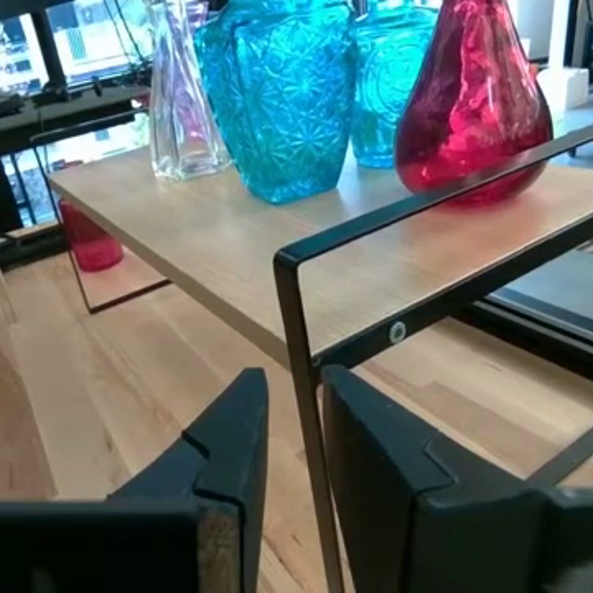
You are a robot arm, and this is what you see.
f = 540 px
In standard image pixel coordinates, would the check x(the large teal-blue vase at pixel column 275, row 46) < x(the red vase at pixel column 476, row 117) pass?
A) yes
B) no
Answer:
A)
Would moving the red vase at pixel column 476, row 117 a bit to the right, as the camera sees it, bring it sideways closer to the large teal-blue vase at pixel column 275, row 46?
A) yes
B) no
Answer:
B)
